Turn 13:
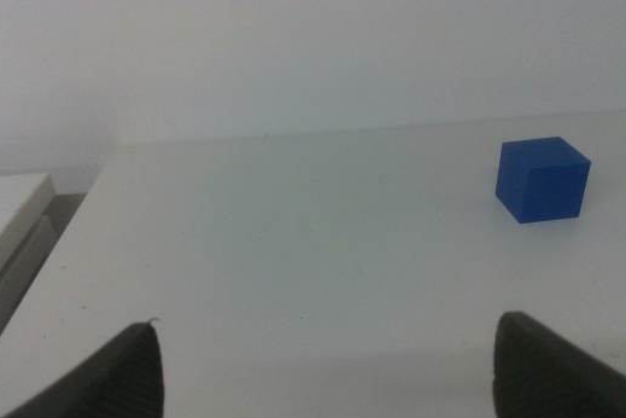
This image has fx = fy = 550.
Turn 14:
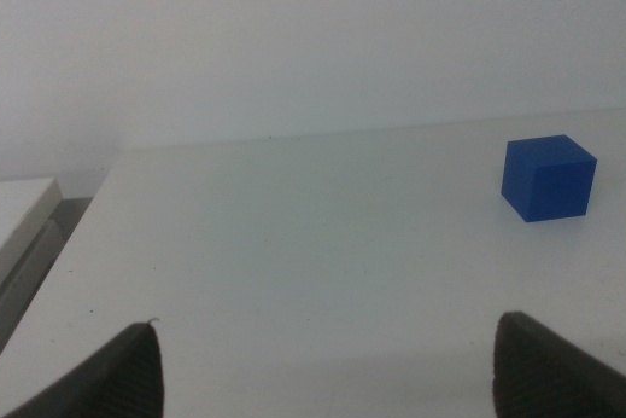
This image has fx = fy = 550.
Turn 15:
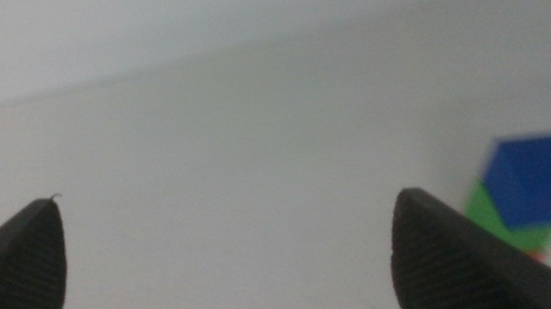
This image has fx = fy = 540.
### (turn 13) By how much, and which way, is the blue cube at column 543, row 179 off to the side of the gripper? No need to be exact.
Right by 17 cm

